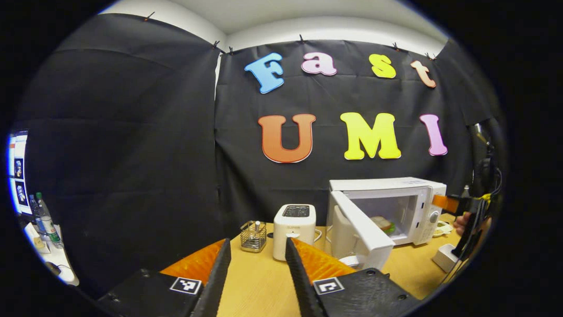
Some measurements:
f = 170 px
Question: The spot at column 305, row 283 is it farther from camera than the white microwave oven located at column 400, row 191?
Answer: No.

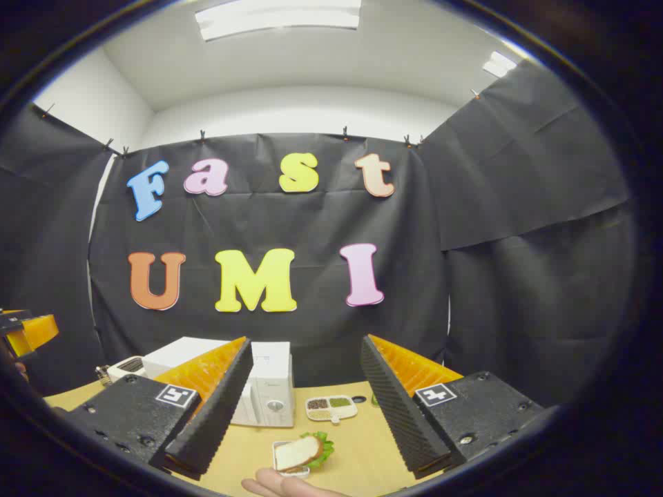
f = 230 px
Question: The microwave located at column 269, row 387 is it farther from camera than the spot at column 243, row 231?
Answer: No.

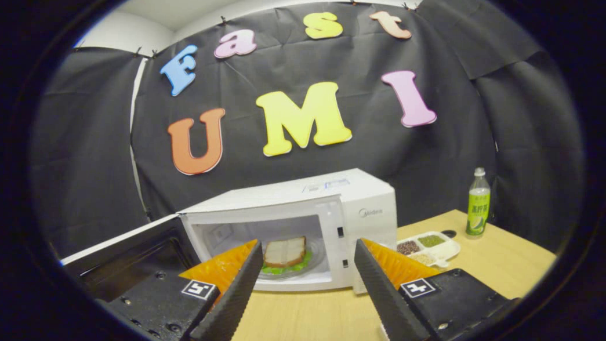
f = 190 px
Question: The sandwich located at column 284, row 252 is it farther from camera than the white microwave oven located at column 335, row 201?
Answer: Yes.

